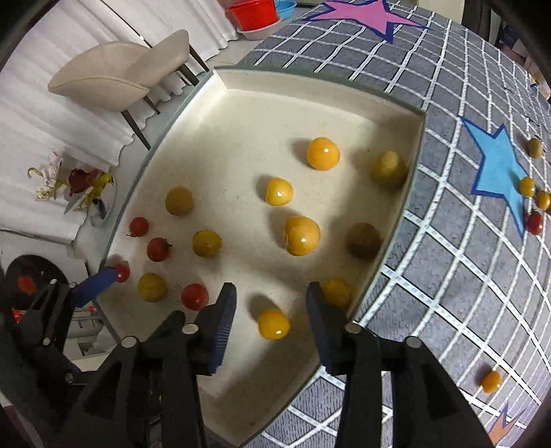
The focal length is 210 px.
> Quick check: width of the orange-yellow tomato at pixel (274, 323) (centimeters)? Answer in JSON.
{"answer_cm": 2.1}
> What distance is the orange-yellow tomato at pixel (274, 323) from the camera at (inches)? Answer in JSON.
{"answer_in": 4.8}
